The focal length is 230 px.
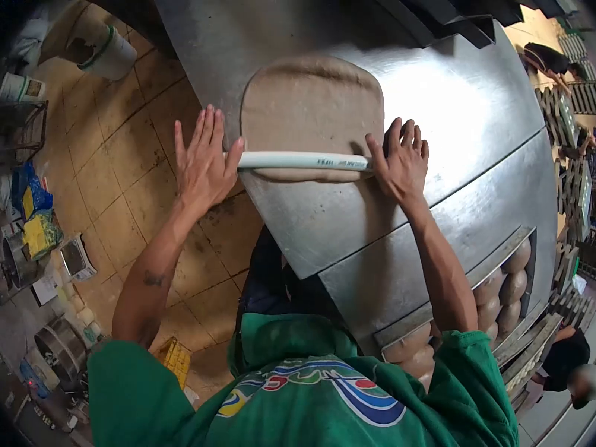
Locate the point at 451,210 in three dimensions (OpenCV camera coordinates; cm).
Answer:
(33.1, -3.1, 41.7)

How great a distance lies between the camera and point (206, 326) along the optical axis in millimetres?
1321

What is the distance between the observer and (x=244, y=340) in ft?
1.436

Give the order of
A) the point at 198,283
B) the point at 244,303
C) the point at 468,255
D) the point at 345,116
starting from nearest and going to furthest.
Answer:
the point at 345,116 → the point at 468,255 → the point at 244,303 → the point at 198,283

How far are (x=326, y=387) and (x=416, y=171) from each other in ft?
1.130

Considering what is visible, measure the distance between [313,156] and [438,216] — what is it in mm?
291

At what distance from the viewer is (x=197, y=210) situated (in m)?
0.303

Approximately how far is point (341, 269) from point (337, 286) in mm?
38

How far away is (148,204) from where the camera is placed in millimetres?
1145

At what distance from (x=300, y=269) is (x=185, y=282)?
3.695ft

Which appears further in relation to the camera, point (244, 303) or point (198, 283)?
point (198, 283)

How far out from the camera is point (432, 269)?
0.994 feet

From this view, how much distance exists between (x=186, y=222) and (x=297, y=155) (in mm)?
192

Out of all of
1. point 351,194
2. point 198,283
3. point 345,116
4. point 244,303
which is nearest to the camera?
point 345,116

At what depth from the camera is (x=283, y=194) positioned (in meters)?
0.382

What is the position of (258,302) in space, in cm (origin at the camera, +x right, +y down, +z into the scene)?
(-10.8, 21.0, 58.4)

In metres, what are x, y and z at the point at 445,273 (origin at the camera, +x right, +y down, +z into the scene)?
(0.217, 0.072, 0.283)

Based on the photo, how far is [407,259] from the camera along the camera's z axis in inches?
16.90

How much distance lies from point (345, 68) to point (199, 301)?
4.642ft

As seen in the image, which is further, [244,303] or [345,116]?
[244,303]

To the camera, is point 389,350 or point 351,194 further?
point 389,350

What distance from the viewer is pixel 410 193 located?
0.330 meters

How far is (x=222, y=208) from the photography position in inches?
47.70
